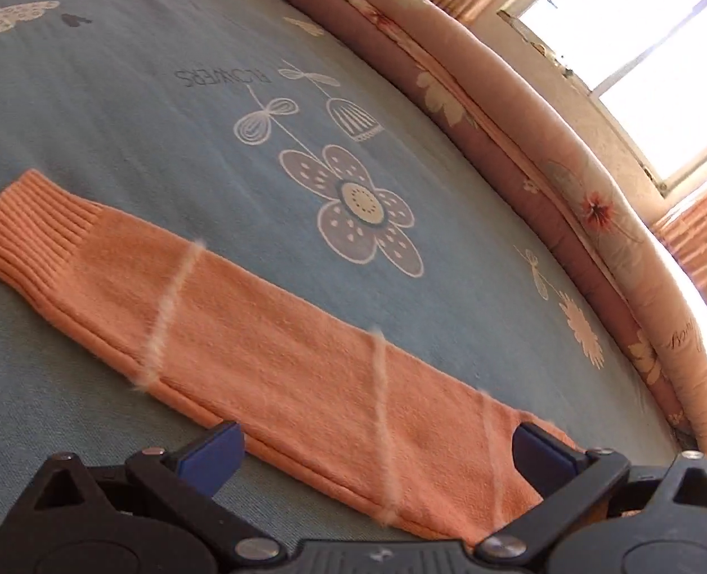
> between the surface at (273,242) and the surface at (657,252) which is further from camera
surface at (657,252)
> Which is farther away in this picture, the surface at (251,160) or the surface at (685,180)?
surface at (685,180)
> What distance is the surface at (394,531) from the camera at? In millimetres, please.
211
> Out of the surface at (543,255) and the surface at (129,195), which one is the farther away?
surface at (543,255)
